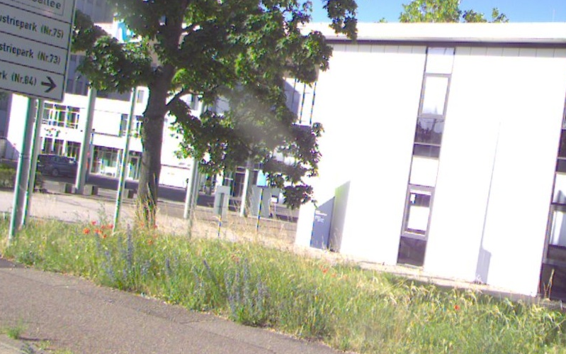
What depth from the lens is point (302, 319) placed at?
7.85 m

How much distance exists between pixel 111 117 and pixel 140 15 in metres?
67.8

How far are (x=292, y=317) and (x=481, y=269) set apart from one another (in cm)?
1599

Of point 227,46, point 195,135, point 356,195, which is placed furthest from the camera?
point 356,195

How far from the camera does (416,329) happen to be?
7.41m

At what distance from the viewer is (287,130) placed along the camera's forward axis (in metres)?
15.1

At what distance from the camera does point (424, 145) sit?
2938 cm

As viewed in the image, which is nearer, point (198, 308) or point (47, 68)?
point (198, 308)

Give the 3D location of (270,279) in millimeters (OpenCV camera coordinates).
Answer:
(-132, 1209, 8655)

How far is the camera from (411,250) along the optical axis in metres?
28.0

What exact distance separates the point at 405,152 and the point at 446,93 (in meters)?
2.52

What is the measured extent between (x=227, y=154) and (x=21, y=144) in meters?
73.4

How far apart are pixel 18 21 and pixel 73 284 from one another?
4.70 metres

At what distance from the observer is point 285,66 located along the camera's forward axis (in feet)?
47.6

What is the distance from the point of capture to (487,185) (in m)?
22.4

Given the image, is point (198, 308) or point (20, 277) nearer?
point (198, 308)

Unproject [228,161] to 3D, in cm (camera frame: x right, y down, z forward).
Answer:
(-106, -31, 1509)

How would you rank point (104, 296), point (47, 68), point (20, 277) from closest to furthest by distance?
1. point (104, 296)
2. point (20, 277)
3. point (47, 68)

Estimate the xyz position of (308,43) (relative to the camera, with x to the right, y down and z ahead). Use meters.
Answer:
(0.50, -2.29, 12.81)

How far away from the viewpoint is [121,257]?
9468 mm

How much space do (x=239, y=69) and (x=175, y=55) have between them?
4.29 metres

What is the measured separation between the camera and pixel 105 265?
9536 millimetres

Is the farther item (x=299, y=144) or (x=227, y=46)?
(x=299, y=144)
